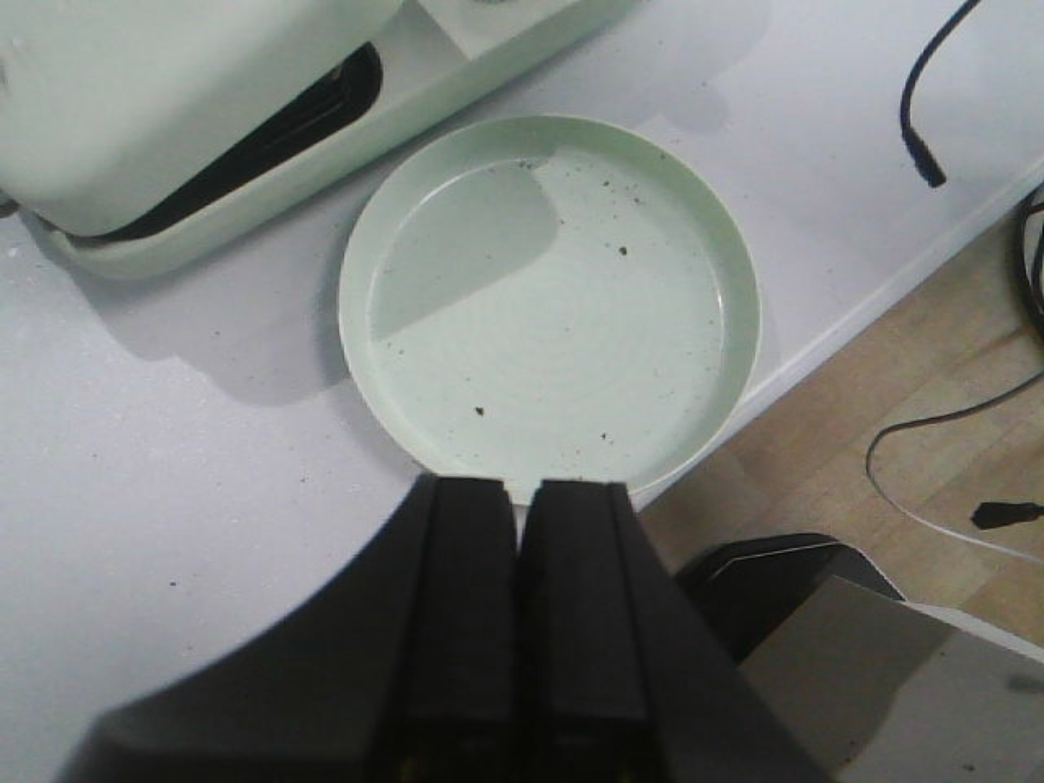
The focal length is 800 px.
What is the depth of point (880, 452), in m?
1.188
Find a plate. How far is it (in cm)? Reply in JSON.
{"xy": [552, 310], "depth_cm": 36.3}
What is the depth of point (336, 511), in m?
0.333
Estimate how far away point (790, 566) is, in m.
1.026
